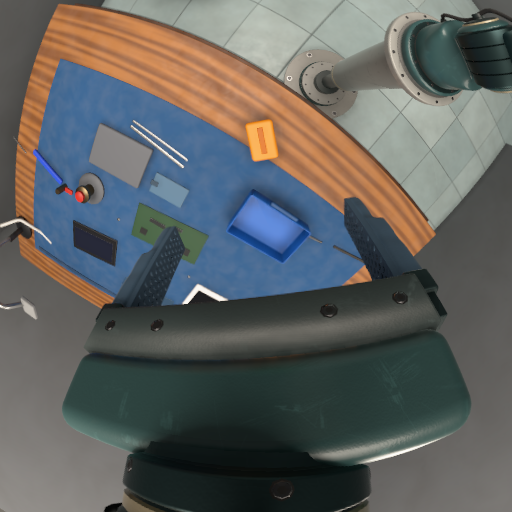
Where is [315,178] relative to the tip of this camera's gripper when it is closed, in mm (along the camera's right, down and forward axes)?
(142, -167, 388)

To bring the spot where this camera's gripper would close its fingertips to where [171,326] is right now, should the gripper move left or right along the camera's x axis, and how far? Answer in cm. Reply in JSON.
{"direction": "left", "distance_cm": 2.7}

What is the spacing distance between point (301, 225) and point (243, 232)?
0.513 feet

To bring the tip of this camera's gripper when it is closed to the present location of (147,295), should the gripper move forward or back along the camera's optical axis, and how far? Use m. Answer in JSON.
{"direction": "back", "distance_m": 0.041}

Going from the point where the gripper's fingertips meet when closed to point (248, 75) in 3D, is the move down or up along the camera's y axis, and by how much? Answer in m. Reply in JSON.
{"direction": "up", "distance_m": 0.365}

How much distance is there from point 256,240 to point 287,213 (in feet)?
0.422

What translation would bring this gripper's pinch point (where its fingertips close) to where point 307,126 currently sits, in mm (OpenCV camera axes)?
(113, -269, 314)

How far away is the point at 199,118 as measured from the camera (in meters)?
0.459

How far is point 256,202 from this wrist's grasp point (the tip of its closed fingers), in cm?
44.2

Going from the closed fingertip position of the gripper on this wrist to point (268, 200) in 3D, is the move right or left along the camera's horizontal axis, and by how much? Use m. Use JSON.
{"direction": "right", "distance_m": 0.028}

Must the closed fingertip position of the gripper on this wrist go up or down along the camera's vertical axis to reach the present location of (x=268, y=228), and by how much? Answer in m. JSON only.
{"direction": "up", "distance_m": 0.052}

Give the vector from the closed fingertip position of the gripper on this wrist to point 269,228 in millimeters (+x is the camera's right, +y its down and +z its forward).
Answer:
(34, -52, 470)

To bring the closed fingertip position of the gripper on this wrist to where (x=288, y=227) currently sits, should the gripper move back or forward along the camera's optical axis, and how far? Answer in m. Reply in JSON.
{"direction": "forward", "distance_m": 0.466}

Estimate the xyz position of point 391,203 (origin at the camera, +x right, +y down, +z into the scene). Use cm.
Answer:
(37.0, -14.3, 56.1)

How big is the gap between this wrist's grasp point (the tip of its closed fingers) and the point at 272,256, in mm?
480

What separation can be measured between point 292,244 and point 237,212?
17.8 centimetres

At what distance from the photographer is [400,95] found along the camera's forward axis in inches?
36.05

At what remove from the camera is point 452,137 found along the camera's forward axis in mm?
992

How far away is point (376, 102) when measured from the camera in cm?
96.6

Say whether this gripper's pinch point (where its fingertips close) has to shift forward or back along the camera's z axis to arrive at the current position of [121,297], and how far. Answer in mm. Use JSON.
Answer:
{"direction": "back", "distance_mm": 51}
